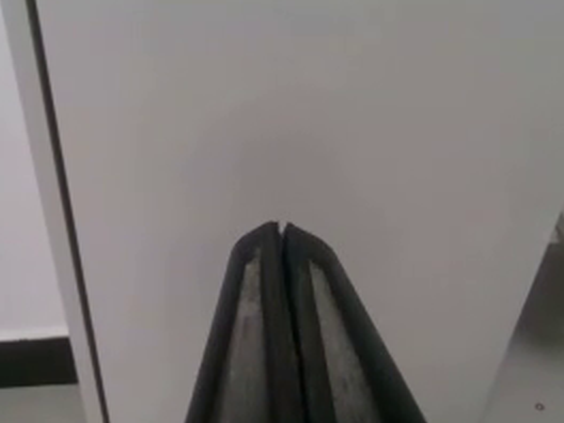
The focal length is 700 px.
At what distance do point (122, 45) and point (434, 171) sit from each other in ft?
0.511

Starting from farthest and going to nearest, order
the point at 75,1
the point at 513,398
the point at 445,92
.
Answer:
1. the point at 513,398
2. the point at 445,92
3. the point at 75,1

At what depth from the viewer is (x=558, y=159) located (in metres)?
0.347

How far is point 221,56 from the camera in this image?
0.930 ft

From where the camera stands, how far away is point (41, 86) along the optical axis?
0.892 ft

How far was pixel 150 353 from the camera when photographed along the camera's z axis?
14.63 inches

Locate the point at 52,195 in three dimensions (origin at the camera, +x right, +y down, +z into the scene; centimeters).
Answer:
(-10.0, -0.7, 29.7)

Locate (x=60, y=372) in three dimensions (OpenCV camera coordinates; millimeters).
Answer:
(-254, 184, 769)

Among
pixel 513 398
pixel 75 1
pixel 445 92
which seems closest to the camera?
pixel 75 1

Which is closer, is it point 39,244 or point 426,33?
point 426,33

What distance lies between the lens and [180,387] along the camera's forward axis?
39.3 cm

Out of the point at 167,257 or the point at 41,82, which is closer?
the point at 41,82

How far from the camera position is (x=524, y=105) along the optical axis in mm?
326

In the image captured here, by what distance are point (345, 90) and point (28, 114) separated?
13.1 centimetres

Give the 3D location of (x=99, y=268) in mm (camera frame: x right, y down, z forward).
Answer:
(-89, 27, 331)

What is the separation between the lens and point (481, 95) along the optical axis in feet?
1.044

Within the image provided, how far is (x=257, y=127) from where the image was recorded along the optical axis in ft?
1.001

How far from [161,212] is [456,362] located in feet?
0.702

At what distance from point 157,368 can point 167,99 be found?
0.533 ft

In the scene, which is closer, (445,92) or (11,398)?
(445,92)

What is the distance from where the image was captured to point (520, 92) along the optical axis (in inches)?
12.64

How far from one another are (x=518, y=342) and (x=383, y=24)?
482 mm

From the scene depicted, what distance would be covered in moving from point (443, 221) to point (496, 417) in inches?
13.03
